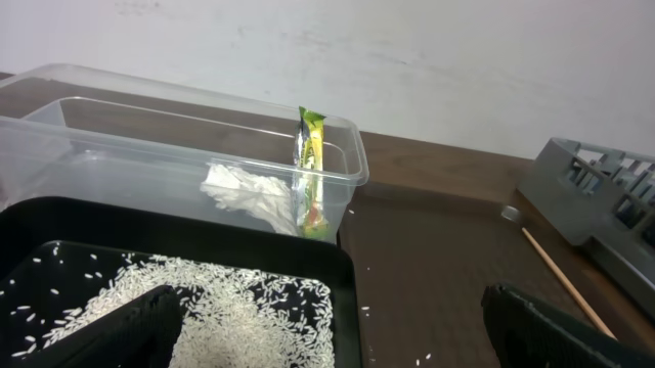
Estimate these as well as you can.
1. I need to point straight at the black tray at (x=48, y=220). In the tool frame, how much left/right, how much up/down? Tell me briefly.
Shift 22.7 centimetres left and 7.1 centimetres down.
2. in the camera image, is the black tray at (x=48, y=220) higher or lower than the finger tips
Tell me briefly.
In the camera image, the black tray at (x=48, y=220) appears higher than the finger tips.
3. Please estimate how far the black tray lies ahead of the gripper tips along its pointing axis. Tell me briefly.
15.4 centimetres more.
